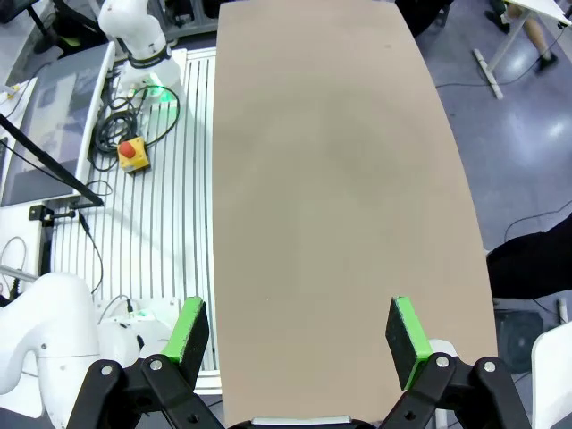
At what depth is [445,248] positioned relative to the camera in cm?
65.2

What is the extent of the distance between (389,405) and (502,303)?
1.344 metres

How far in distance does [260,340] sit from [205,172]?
18.64 inches

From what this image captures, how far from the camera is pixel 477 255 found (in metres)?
0.650

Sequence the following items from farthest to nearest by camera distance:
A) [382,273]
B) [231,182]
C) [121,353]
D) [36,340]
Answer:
1. [231,182]
2. [382,273]
3. [121,353]
4. [36,340]

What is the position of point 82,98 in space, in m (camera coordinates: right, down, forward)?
(-0.668, -0.399, 0.853)

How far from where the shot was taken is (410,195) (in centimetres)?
68.6

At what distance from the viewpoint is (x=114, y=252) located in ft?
2.551

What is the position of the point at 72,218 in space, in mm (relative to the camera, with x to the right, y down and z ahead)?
(-625, -8, 798)

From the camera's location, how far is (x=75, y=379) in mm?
315

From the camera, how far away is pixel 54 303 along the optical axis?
0.336 m

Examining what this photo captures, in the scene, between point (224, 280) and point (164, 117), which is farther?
point (164, 117)

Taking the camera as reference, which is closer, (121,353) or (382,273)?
(121,353)

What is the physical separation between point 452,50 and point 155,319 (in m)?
2.586

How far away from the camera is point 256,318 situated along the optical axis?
0.604 m

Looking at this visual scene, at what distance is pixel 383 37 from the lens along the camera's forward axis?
0.840 m

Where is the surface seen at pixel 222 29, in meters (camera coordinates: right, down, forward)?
(-0.197, -0.574, 0.838)

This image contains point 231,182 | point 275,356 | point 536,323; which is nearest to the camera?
point 275,356

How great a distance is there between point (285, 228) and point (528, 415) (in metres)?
1.884

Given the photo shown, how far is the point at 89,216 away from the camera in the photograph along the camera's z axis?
2.641 feet

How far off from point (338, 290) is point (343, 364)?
0.148m

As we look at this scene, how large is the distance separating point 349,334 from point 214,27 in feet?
6.905
